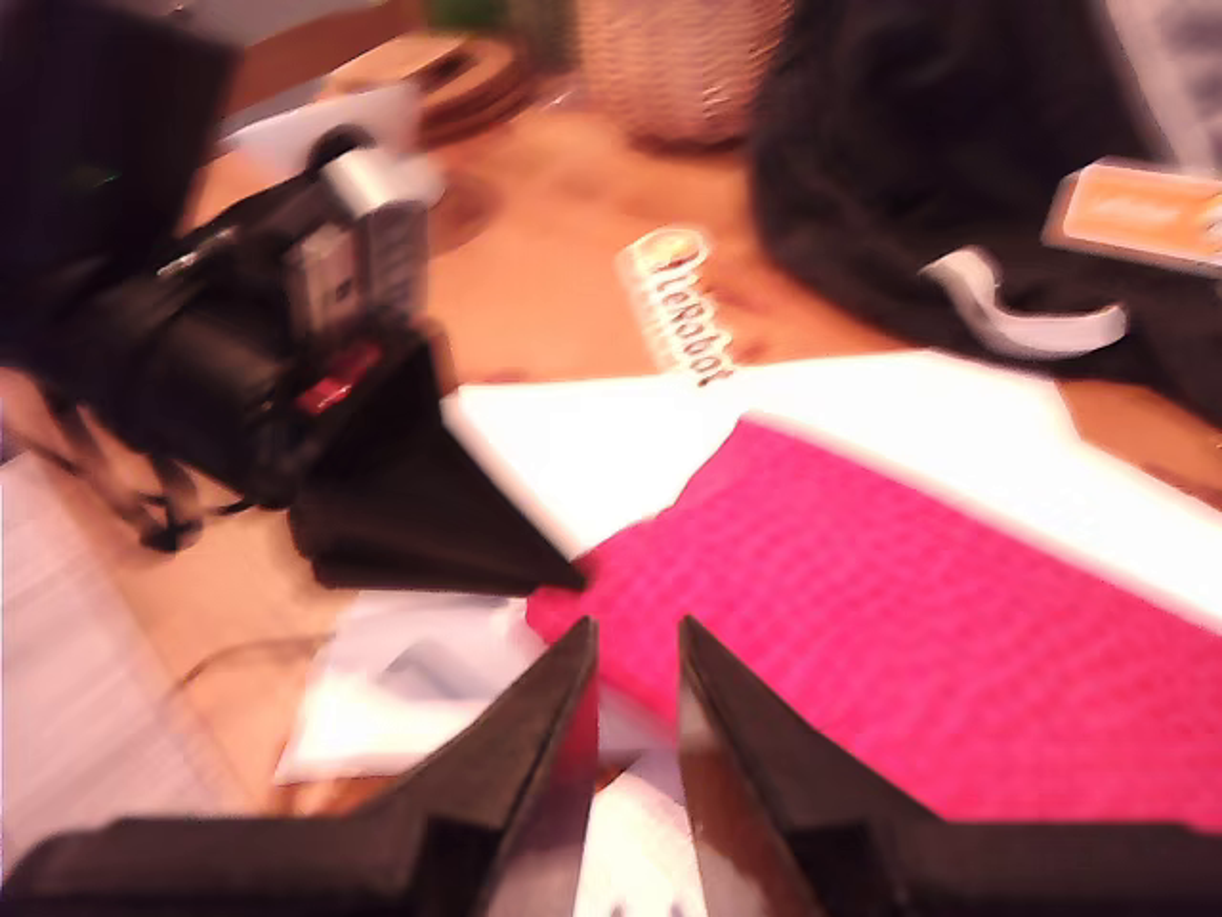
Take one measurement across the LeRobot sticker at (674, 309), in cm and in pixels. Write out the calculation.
Real size ≈ 4.3 cm
Opposite edges: (639, 322), (709, 297)
Apparent size = √((709 − 639)² + (322 − 297)²) = 74 px
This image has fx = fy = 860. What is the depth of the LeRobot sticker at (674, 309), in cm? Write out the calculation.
Depth = focal length × real size ÷ apparent size = 860 × 4.3 ÷ 74 = 50.0 cm
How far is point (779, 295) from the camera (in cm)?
47.3
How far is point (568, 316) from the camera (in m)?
0.500
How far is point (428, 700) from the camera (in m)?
0.315
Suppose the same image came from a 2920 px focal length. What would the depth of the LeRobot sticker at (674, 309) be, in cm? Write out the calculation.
Depth = focal length × real size ÷ apparent size = 2920 × 4.3 ÷ 74 = 169.7 cm
